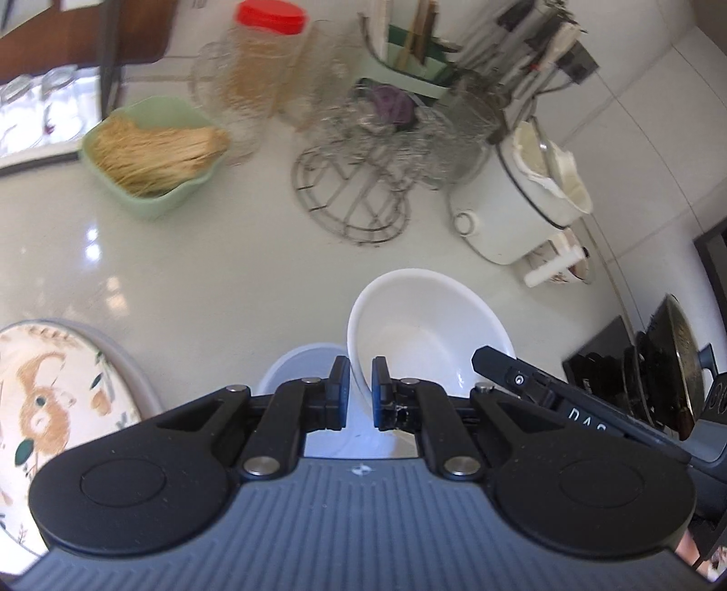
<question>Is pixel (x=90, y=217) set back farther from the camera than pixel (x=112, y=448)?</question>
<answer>yep</answer>
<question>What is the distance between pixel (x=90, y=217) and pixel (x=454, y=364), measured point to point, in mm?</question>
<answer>about 371 mm</answer>
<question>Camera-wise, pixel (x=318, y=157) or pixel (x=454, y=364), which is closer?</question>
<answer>pixel (x=454, y=364)</answer>
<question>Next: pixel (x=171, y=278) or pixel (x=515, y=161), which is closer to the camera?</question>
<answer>pixel (x=171, y=278)</answer>
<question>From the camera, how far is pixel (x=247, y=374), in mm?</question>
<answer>about 288 mm</answer>
